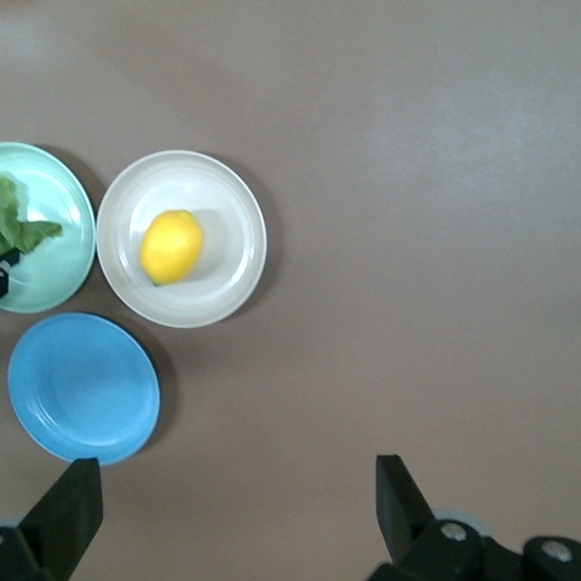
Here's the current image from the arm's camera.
hey, quick one: which side does the plate at (166,180) need to scoot toward to be centred horizontally in the picture?
right

How must the lemon at (172,245) translate in the camera frame (left/right, up/down, forward/back) to arrive where the plate at (166,180) is? Report lengths in inches.
0.7 to the left, then 3.1 up, then 1.8 forward

